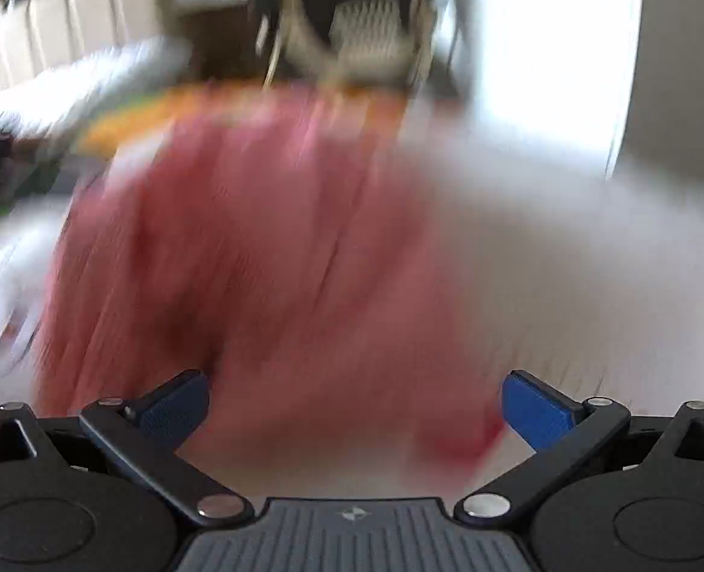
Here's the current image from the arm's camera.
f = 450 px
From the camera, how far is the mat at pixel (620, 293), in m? around 0.247 m
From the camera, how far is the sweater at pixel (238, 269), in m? around 0.194 m
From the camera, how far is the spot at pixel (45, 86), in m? around 1.108 m
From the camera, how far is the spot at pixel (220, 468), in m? around 0.190 m
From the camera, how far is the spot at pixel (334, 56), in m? around 1.056 m
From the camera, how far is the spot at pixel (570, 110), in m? around 0.742 m
